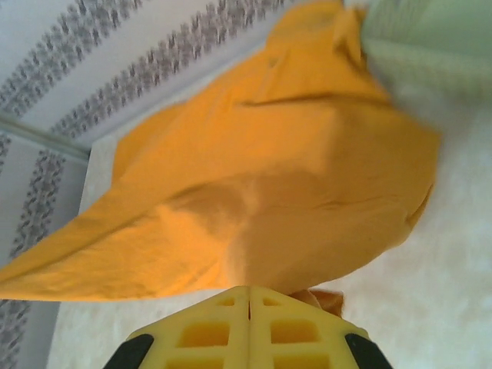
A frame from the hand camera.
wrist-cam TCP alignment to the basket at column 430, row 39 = Right 21.6 cm; up 7.6 cm.
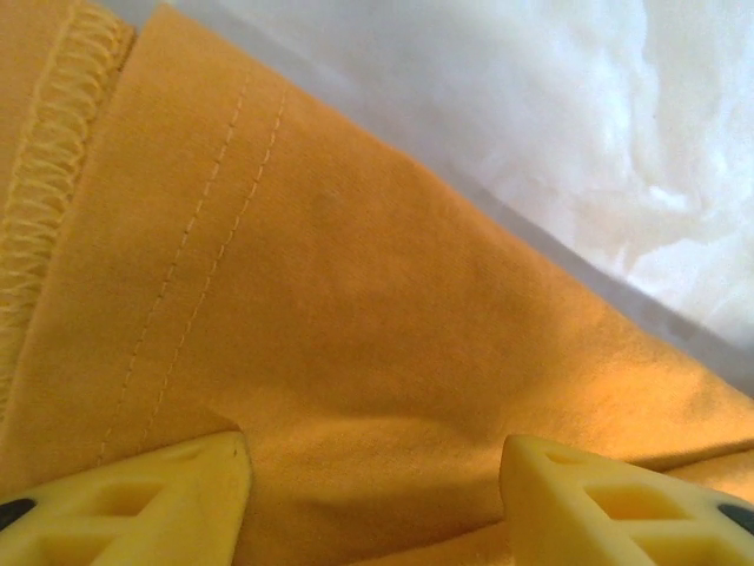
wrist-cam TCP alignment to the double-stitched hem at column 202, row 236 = Left 3.1 cm; up 4.4 cm.
